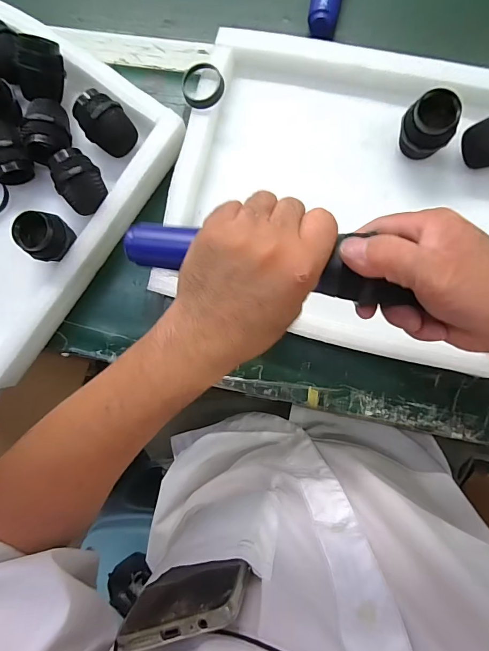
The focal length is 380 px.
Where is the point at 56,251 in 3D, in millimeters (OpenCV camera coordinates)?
(-193, -76, 388)

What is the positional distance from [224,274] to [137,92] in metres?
0.305

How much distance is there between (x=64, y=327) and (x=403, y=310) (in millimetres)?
369

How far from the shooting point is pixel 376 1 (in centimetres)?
54.4

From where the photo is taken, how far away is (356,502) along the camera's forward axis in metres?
0.320

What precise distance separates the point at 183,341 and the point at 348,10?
60.3 centimetres

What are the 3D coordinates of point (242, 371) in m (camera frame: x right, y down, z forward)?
(-0.002, 0.051, 0.418)

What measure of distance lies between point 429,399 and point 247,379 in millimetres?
193

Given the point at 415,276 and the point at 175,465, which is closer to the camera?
the point at 415,276

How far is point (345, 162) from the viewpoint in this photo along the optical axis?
409 millimetres

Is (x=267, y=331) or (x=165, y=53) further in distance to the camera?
(x=165, y=53)

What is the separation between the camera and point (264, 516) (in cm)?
32.1

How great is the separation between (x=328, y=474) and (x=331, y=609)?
13.9cm

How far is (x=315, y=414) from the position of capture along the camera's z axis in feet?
1.611

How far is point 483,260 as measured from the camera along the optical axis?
8.15 inches

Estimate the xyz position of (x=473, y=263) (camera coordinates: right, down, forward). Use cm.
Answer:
(12.6, -3.4, 20.7)

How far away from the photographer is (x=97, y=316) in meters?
0.446

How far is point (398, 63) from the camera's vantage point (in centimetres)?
37.5

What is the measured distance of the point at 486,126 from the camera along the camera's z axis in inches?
13.86

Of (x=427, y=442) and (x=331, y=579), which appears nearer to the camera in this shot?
(x=331, y=579)

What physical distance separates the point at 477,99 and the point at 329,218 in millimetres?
267

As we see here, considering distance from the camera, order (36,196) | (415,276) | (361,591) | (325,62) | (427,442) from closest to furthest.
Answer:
(415,276)
(361,591)
(325,62)
(36,196)
(427,442)

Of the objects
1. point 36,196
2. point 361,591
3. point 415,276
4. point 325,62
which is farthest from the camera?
point 36,196
